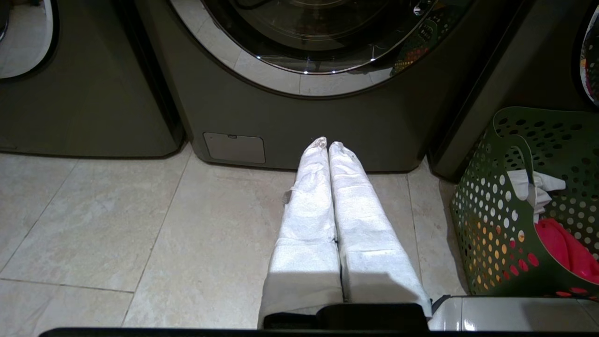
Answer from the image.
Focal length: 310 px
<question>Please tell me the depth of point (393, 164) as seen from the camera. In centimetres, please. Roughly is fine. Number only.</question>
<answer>85</answer>
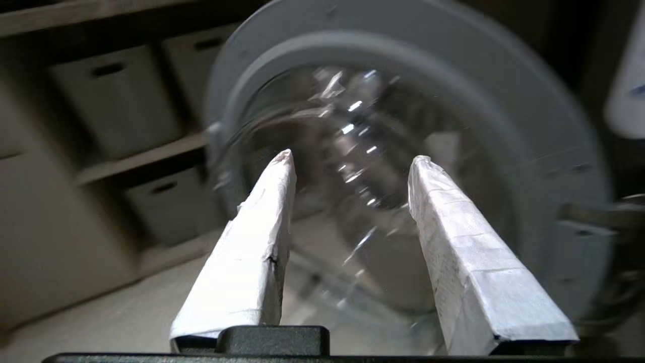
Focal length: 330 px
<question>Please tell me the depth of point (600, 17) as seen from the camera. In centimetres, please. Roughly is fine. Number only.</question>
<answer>23</answer>
